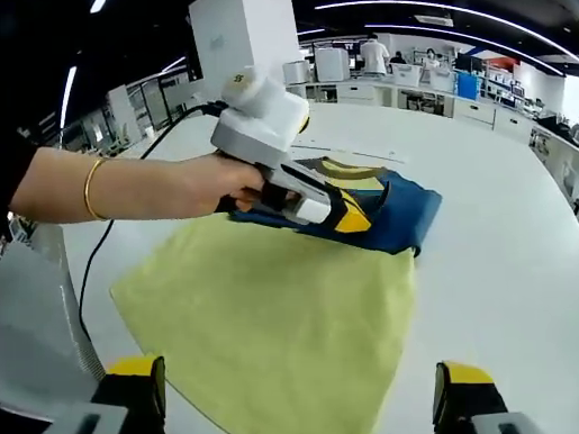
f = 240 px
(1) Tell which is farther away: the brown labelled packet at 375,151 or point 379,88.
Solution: No brown labelled packet visible
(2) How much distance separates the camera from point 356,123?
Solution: 700 millimetres
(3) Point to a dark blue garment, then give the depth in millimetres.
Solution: 398,214, 282 millimetres
